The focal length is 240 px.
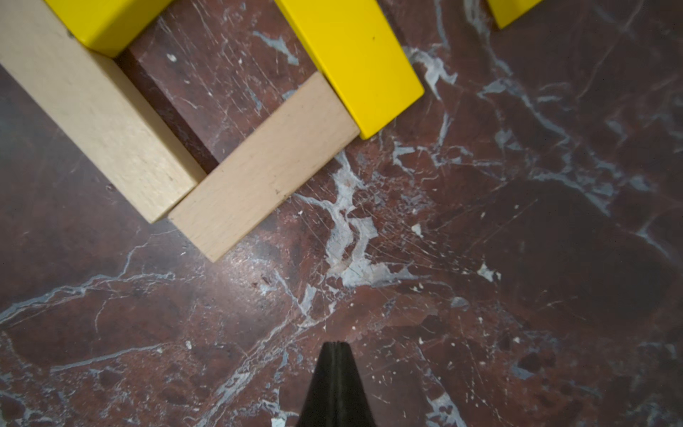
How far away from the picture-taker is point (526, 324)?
0.150 metres

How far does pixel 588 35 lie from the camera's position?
0.368 ft

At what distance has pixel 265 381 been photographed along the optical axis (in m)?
0.149

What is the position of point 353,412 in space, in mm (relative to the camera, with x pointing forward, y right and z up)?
(61, 5, -47)

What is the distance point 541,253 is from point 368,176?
111mm

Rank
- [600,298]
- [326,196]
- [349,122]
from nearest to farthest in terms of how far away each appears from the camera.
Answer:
[349,122] → [326,196] → [600,298]

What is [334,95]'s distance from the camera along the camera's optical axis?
0.327ft

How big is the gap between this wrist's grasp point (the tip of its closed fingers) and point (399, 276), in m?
0.058

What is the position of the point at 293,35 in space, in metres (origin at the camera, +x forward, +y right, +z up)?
(0.106, -0.018, 0.074)

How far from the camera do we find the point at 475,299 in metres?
0.143

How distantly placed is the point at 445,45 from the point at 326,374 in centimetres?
13.5

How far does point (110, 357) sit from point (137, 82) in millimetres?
143

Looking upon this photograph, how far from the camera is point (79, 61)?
9.5 cm

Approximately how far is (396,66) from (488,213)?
0.088 m

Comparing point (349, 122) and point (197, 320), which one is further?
point (197, 320)

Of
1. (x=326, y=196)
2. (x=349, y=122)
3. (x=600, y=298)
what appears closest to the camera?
(x=349, y=122)

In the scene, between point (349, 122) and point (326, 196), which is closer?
point (349, 122)

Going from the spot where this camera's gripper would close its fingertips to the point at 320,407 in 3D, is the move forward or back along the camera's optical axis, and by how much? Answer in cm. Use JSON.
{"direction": "back", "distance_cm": 3.2}

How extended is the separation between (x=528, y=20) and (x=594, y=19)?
0.103ft

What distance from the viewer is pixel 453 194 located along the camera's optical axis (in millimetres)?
127

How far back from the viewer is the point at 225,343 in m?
0.141

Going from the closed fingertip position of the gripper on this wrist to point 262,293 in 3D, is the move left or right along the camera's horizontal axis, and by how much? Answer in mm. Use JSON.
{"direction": "left", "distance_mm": 41}

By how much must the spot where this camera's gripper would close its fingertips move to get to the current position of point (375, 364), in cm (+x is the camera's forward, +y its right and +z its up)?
(5.5, 2.5, -3.8)

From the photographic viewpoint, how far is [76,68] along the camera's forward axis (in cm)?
9.5

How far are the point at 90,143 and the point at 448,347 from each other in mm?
211

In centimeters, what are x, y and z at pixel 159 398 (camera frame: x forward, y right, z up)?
(14.8, -10.8, -10.6)
